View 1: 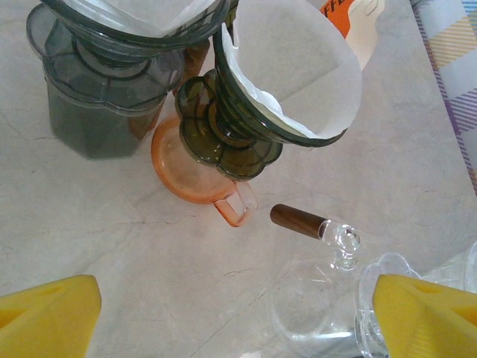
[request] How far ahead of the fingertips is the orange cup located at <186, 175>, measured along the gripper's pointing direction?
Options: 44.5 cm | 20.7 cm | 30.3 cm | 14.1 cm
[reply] 20.7 cm
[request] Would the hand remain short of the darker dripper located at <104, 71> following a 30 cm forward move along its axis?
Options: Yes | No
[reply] No
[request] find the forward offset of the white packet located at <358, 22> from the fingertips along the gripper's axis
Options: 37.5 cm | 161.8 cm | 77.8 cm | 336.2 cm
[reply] 37.5 cm
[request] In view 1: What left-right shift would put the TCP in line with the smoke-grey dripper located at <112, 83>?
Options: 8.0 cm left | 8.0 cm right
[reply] 8.0 cm left
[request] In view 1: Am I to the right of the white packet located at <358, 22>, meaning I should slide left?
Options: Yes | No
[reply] No
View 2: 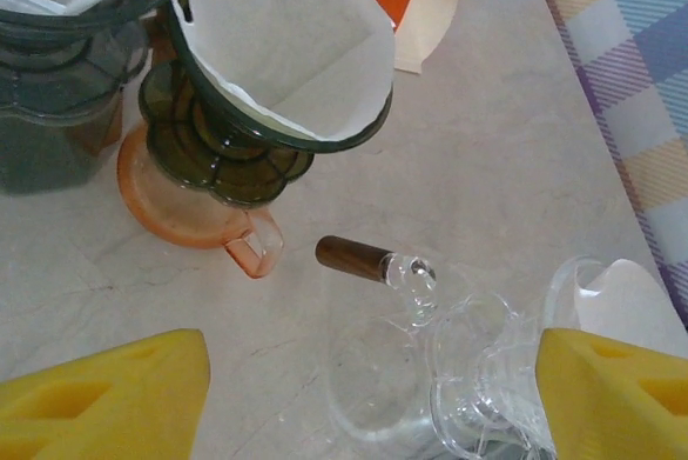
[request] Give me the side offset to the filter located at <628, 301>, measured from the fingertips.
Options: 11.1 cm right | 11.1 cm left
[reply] 11.1 cm right
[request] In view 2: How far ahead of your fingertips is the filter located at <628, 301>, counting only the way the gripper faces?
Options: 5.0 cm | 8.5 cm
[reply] 8.5 cm
